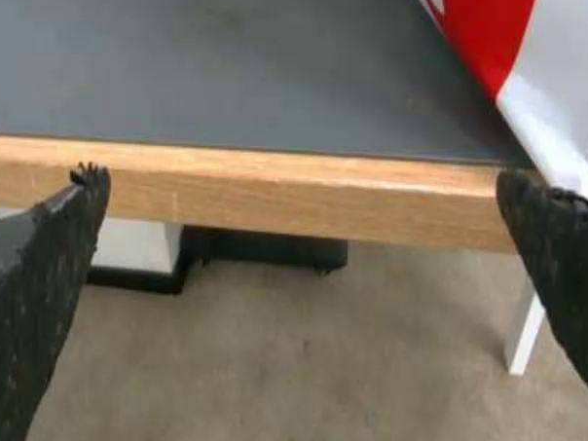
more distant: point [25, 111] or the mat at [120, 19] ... The mat at [120, 19]
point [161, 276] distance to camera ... 47.4 inches
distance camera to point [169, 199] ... 8.7 inches
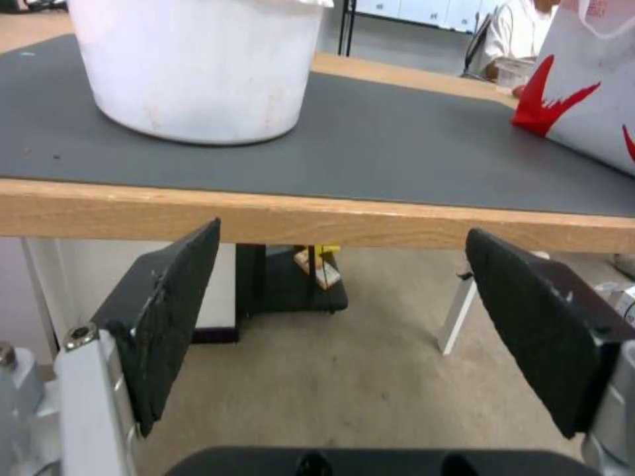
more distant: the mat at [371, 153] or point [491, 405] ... Point [491, 405]
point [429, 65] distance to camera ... 122.3 inches
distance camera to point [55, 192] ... 8.0 inches
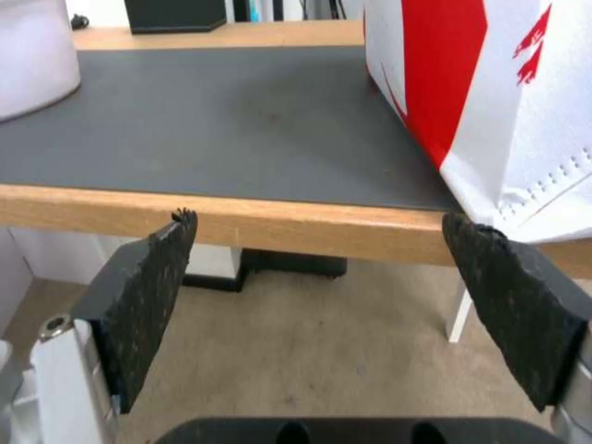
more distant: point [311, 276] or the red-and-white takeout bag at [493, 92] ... Point [311, 276]
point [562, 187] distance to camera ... 6.1 inches
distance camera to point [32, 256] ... 49.4 inches
